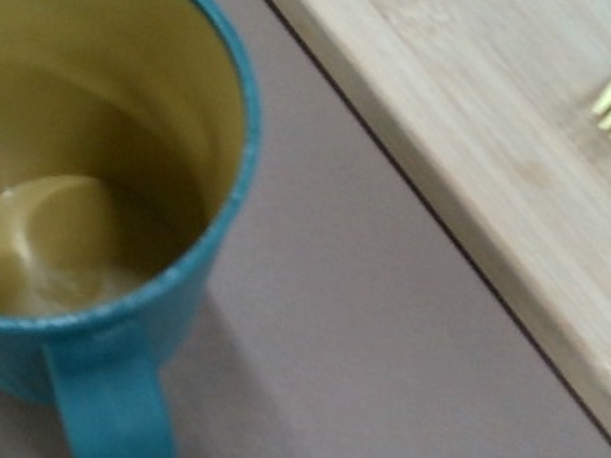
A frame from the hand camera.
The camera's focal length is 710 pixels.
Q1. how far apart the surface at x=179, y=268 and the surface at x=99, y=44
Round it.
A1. 7 centimetres

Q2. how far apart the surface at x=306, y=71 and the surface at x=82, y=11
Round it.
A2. 12 centimetres

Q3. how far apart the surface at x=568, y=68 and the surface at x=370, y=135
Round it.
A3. 7 centimetres

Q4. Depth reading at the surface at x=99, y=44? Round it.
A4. 16 centimetres

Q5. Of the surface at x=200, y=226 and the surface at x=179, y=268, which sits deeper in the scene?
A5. The surface at x=200, y=226

